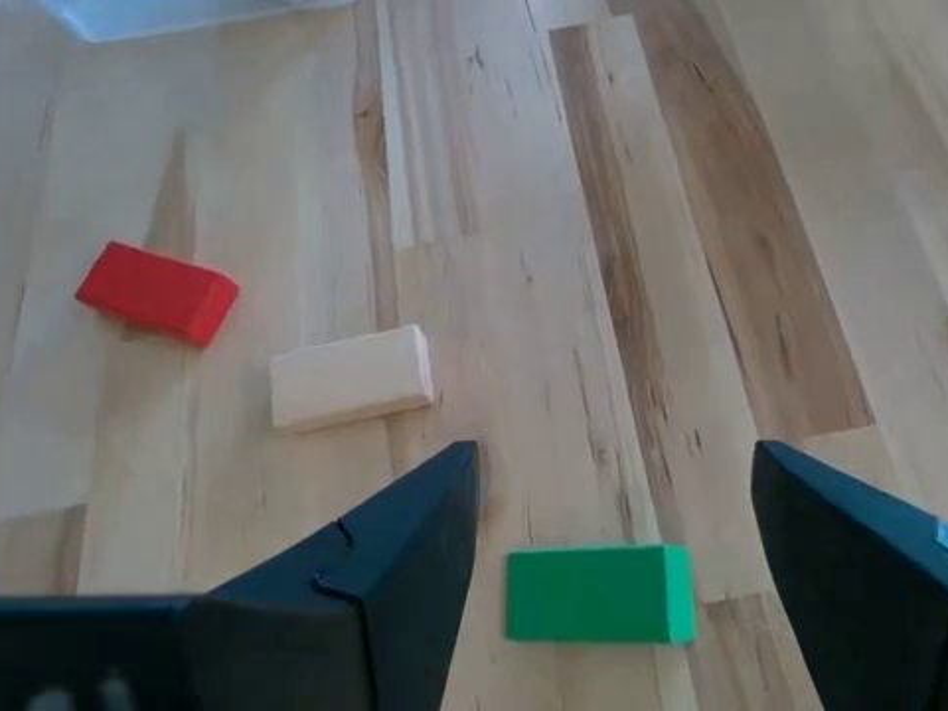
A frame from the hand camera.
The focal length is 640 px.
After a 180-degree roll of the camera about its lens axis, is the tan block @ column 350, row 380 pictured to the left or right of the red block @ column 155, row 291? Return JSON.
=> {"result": "left"}
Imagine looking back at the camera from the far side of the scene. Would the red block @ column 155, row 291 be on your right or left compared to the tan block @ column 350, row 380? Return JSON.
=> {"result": "right"}
